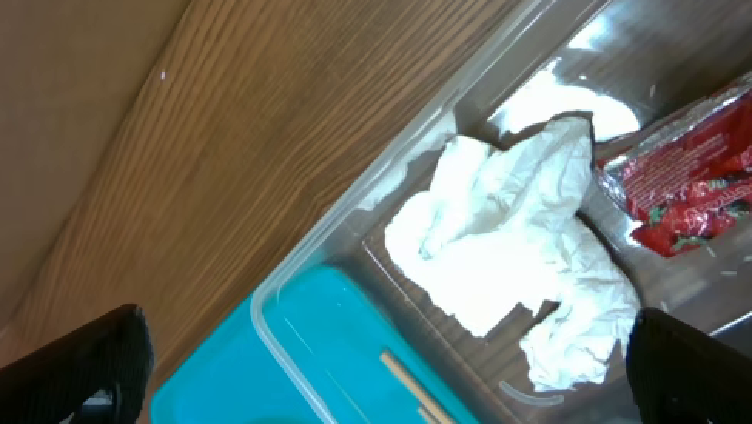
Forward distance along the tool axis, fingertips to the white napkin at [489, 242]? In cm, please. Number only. 14.8
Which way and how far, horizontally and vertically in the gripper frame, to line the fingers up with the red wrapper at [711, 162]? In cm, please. right 13.7; down 2.1
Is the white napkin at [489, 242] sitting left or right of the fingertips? right
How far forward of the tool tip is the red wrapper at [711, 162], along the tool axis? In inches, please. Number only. 4.7
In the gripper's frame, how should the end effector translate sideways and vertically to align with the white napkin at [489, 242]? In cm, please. right 5.3; down 8.2
